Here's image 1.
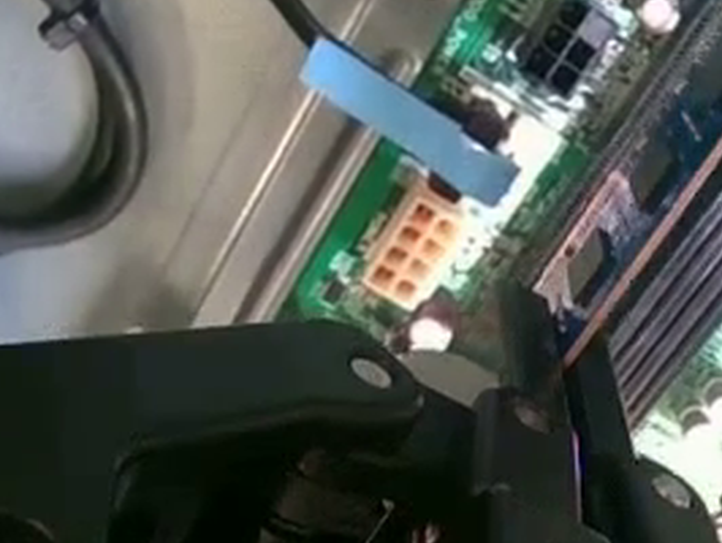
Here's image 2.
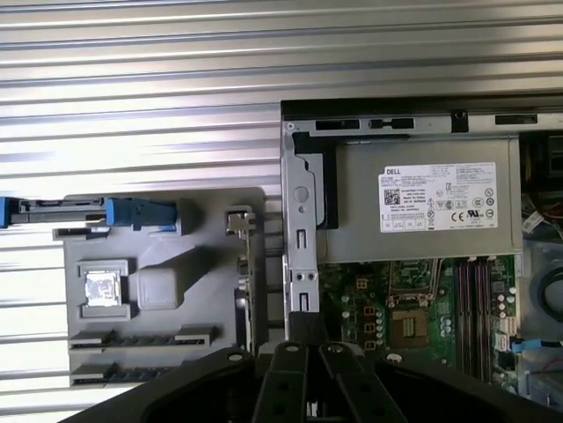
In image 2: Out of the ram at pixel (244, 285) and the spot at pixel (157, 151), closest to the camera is the ram at pixel (244, 285).
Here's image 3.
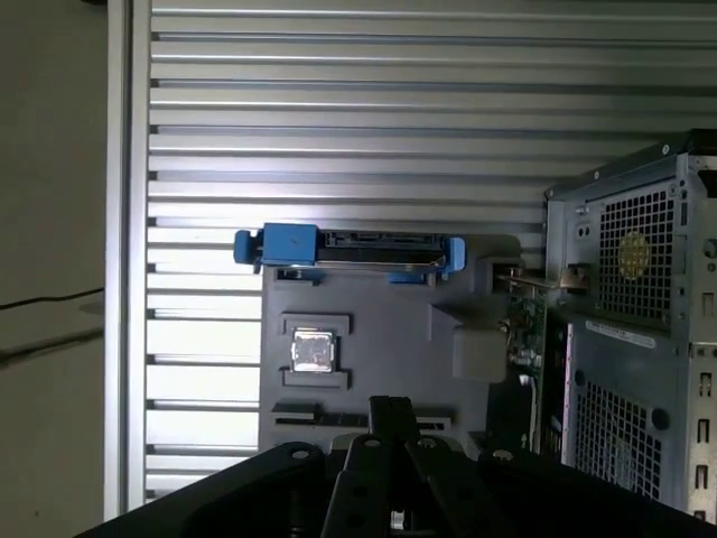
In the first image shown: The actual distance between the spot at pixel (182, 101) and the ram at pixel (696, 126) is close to 0.089 metres.
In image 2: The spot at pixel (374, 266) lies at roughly 0.365 metres from the camera.
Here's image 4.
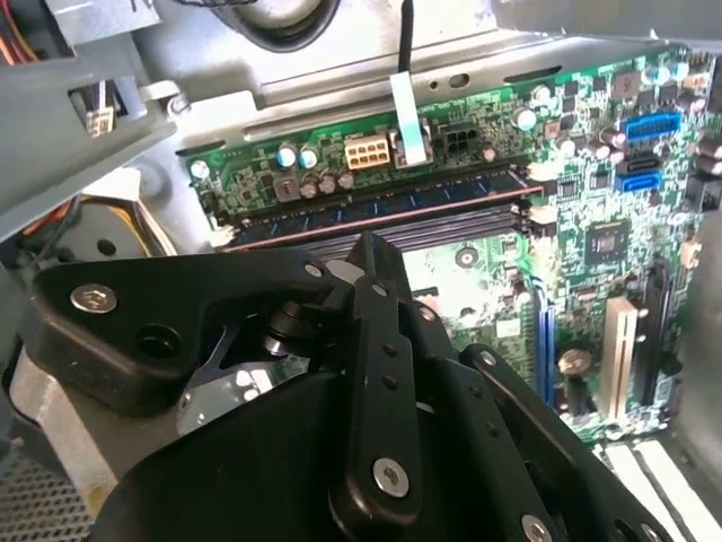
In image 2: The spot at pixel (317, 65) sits 0.378 metres from the camera.
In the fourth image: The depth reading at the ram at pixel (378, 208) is 0.191 metres.
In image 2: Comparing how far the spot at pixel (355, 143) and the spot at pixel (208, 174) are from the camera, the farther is the spot at pixel (208, 174).
